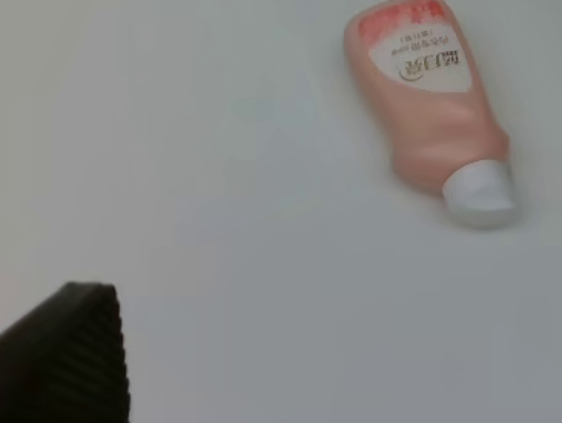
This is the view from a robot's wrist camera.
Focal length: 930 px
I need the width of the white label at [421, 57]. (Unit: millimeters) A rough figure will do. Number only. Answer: 42
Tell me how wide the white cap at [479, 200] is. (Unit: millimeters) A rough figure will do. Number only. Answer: 27
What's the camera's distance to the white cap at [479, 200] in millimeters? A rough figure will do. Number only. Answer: 379
